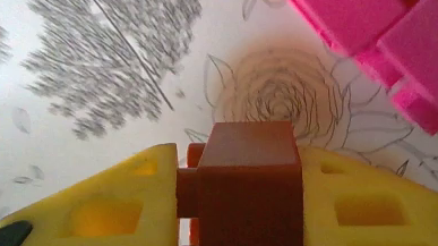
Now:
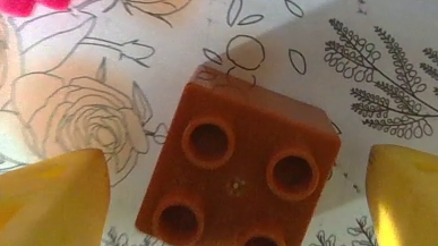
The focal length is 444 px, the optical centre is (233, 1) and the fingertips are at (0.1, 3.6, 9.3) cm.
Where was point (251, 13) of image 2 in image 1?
out of view
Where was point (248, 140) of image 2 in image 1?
out of view
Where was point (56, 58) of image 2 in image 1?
[371, 146]
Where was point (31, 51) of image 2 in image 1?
[355, 133]
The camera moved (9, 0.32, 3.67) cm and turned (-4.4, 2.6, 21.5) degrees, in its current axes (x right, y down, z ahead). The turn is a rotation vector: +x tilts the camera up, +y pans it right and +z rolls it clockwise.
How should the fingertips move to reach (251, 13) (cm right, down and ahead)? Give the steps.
In image 1: out of view, so can't triangulate
Estimated depth: about 10.1 cm
Right of the camera = (x - centre x) * depth / focal length = (251 - 233) * 10.1 / 444 = 0.4 cm
Down from the camera = (y - centre y) * depth / focal length = (13 - 1) * 10.1 / 444 = 0.3 cm
Offset = (right, down, depth) - fingertips = (0.4, 0.3, 10.1) - (0.1, 3.6, 9.3) = (0.3, -3.3, 0.8) cm
Is that point where the fingertips would close? no
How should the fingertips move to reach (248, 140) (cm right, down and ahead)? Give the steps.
In image 1: out of view, so can't triangulate
Estimated depth: about 8.2 cm
Right of the camera = (x - centre x) * depth / focal length = (248 - 233) * 8.2 / 444 = 0.3 cm
Down from the camera = (y - centre y) * depth / focal length = (140 - 1) * 8.2 / 444 = 2.6 cm
Offset = (right, down, depth) - fingertips = (0.3, 2.6, 8.2) - (0.1, 3.6, 9.3) = (0.2, -1.0, -1.1) cm
Is that point where the fingertips would close? maybe
